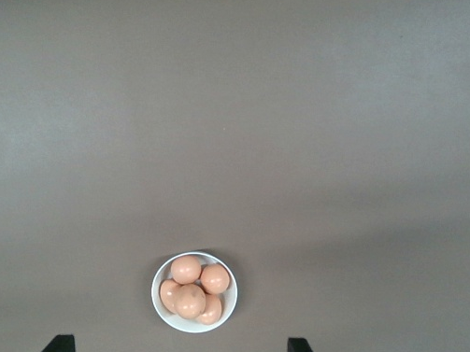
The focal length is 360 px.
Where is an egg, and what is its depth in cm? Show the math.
Pixel: (190, 298)
Edges: (189, 284), (189, 318)
Apparent size = 318 - 284 = 34 px
Real size: about 4.4 cm
Depth = focal length * real size / apparent size = 360 * 4.4 / 34 = 46.6 cm
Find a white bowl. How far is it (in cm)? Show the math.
Pixel: (190, 326)
Edges: (151, 292), (236, 292)
Apparent size = 236 - 151 = 85 px
Real size: about 11.9 cm
Depth = focal length * real size / apparent size = 360 * 11.9 / 85 = 50.4 cm
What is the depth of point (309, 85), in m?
0.49
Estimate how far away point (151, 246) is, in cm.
53.4
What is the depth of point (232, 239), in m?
0.53
